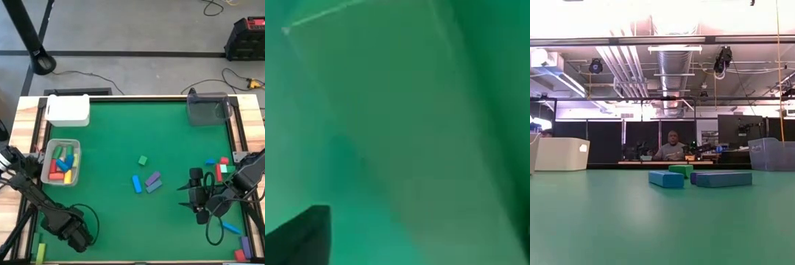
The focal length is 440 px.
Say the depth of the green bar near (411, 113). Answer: 7.8 cm
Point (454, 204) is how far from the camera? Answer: 9.2 cm
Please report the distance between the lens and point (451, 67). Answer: 7.1 cm
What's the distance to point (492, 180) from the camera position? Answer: 8.6 cm
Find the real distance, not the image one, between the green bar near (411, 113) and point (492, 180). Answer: 2.2 cm
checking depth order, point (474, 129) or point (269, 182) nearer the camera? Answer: point (474, 129)
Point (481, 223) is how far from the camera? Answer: 9.4 cm
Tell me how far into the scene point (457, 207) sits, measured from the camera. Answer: 9.2 cm
